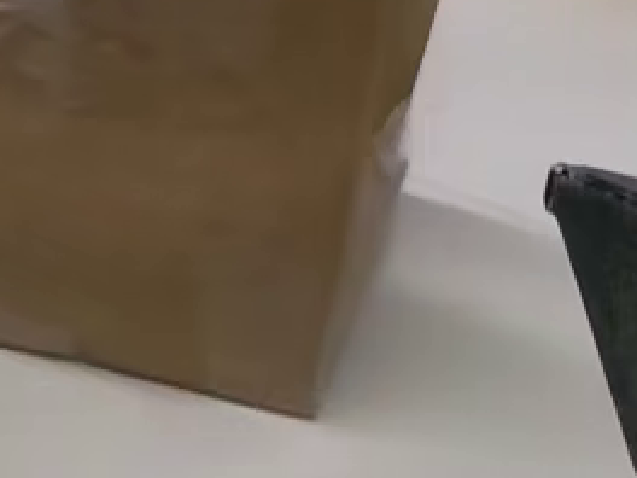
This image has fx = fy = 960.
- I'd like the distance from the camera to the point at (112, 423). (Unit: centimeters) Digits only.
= 24.1
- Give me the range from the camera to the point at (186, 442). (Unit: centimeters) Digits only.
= 24.1
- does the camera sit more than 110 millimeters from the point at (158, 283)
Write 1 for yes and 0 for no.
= 1
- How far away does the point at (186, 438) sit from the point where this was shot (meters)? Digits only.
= 0.242
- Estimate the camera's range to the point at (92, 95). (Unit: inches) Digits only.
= 8.3
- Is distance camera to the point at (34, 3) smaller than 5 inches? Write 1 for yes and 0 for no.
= 0
